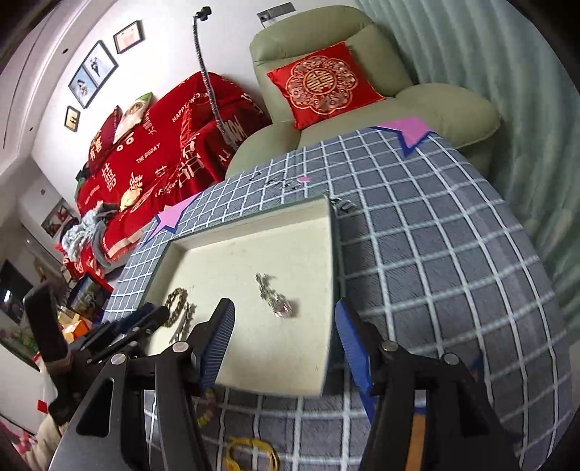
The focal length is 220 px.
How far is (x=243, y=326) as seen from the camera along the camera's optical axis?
8.83 inches

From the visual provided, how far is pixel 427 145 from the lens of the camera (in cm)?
27.9

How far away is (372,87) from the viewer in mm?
721

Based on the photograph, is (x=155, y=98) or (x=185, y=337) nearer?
(x=185, y=337)

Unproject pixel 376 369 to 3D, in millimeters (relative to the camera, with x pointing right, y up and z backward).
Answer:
(34, -44, -67)

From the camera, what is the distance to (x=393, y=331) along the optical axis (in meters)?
0.16

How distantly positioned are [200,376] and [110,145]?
2.21 metres

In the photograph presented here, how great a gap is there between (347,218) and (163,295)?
30.4 centimetres

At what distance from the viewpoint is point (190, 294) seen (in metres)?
0.29

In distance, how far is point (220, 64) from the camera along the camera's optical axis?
45.34 inches

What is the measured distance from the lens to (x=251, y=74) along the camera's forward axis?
1202mm

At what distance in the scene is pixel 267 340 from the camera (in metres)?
0.20

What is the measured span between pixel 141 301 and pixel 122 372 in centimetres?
28.7

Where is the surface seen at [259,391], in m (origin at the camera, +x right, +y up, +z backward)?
(-0.019, -0.109, -0.144)

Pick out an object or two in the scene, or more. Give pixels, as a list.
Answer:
- yellow band (249, 452)

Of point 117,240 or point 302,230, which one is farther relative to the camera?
point 117,240

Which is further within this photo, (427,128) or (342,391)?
(427,128)

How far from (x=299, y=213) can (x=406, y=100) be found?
0.76 m
